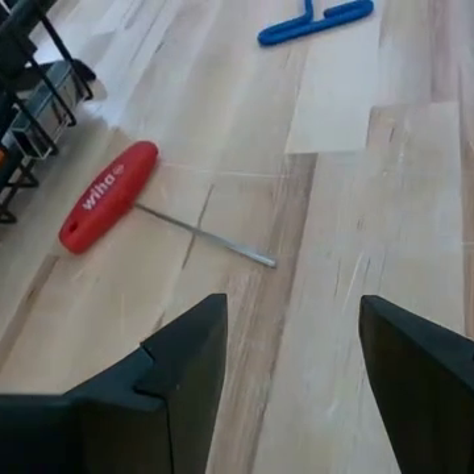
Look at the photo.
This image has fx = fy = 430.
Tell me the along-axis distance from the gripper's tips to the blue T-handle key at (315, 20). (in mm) 231
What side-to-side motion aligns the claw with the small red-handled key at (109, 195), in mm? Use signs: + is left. 91
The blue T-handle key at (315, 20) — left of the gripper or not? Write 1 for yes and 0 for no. 0
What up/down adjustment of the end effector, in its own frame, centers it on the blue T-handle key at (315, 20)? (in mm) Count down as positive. -99
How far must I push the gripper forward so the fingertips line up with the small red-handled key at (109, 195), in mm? 134
